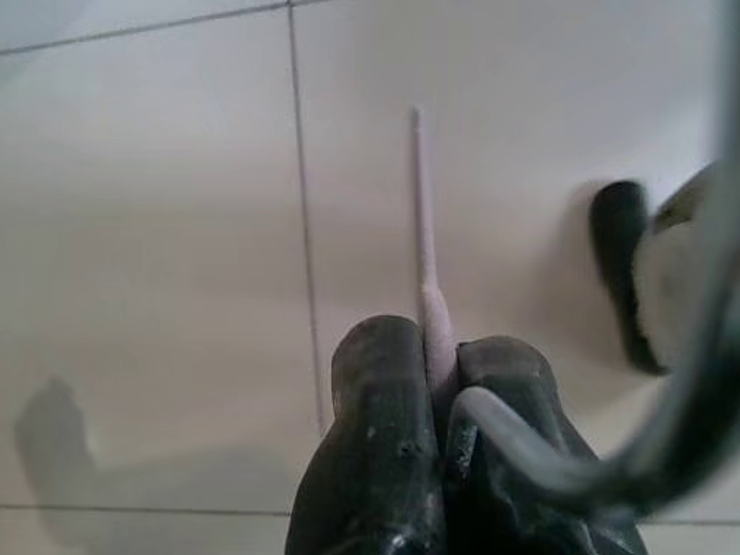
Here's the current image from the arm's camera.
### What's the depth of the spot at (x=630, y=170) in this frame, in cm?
54.4 centimetres

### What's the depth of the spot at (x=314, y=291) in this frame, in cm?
63.7 centimetres

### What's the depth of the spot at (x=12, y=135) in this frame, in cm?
79.7 centimetres

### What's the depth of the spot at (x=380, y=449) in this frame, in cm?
6.4 centimetres

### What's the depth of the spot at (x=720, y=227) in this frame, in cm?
7.9 centimetres

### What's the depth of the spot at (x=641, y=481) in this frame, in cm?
7.4 centimetres

